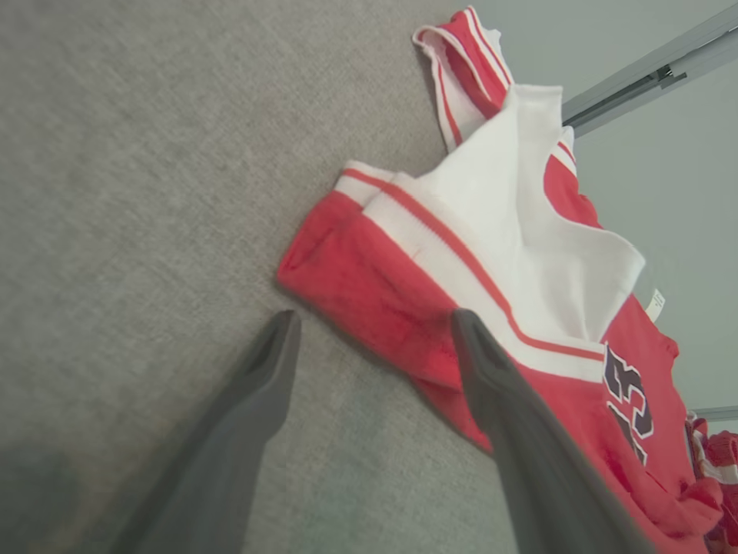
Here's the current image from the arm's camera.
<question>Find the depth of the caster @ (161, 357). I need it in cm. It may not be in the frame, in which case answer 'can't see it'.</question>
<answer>can't see it</answer>
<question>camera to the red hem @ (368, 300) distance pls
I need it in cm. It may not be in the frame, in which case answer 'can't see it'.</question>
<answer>10.5</answer>
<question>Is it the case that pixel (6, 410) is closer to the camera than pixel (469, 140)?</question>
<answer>yes</answer>
